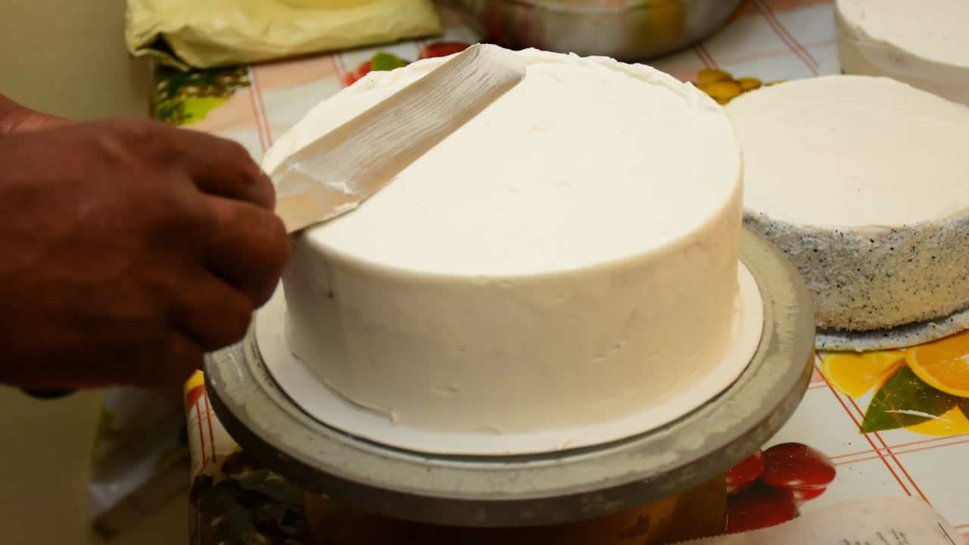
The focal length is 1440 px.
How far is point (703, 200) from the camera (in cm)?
71.8
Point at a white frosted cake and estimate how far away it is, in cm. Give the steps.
Position in the image: (527, 256)
Endpoints: (287, 334), (740, 186)
Size in the image = √((740 - 287)² + (334 - 186)²) = 477 px
Actual size ≈ 23.4 cm
Distance from the camera = focal length × actual size / size in the image = 1440 × 23.4 / 477 = 70.6 cm
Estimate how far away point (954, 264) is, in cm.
92.1
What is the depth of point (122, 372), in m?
0.593
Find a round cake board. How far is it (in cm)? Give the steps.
Position in the image: (534, 472)
Endpoints: (253, 458), (796, 404)
Size in the image = √((796 - 253)² + (458 - 404)²) = 546 px
Actual size ≈ 26.0 cm
Distance from the camera = focal length × actual size / size in the image = 1440 × 26.0 / 546 = 68.6 cm
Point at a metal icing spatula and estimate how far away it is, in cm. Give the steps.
Position in the image: (391, 136)
Endpoints: (277, 211), (515, 54)
Size in the image = √((515 - 277)² + (211 - 54)²) = 285 px
Actual size ≈ 14.5 cm
Distance from the camera = focal length × actual size / size in the image = 1440 × 14.5 / 285 = 73.3 cm
